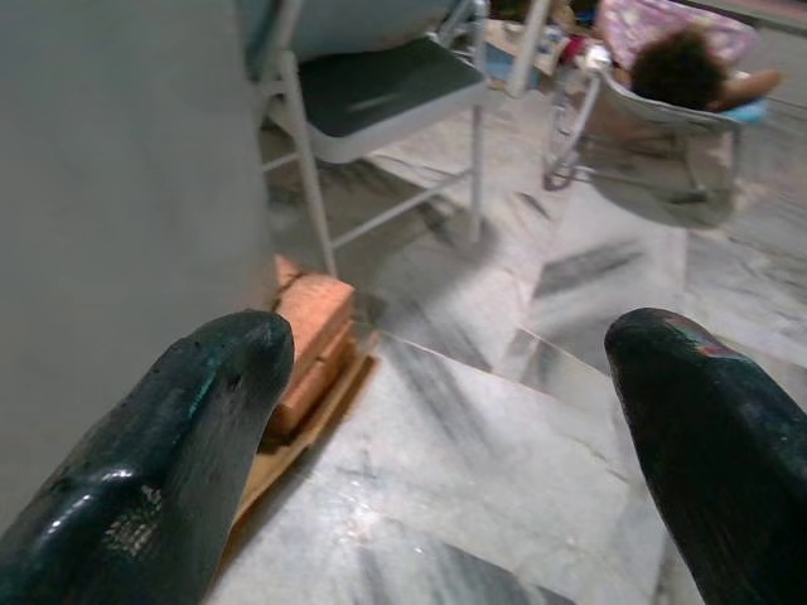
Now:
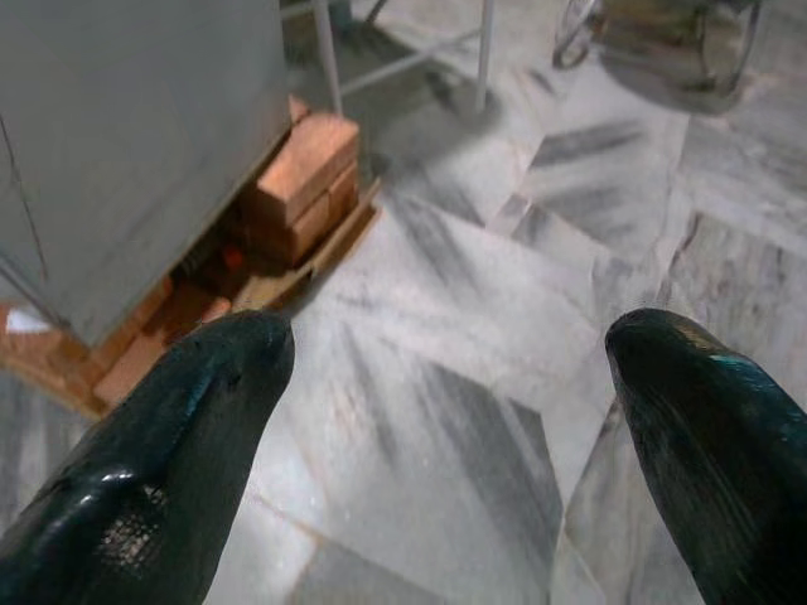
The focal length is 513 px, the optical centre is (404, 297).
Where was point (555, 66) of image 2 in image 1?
[546, 188]
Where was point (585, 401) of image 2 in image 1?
[626, 580]
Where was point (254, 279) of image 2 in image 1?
hidden
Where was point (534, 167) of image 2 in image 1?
[536, 297]
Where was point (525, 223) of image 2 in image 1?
[534, 363]
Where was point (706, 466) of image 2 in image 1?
on the gripper
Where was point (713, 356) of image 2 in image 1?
on the gripper
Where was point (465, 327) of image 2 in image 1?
[481, 494]
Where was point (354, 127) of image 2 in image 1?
[348, 287]
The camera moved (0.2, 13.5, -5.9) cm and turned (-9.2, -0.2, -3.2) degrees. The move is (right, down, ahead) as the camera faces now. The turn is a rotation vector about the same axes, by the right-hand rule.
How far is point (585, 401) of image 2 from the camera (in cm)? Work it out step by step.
In image 1: (626, 580)
Lens distortion: small
Without the rotation = (626, 580) rotated by (9.2, 0.2, 3.2) degrees = (599, 492)
Parallax in y = 492 - 401 = 91 px
Pixels from centre = 492 - 297 = 195 px
Depth = (focal length * move down - pixels from centre * move ahead) / parallax = (513 * 13.5 - 195 * (-5.9)) / 91 = (6925.5 - (-1150.5)) / 91 = 8076 / 91 = 88.7 cm
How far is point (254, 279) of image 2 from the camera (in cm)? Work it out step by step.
In image 1: hidden, so can't triangulate
Depth by eye ~ 88.5 cm
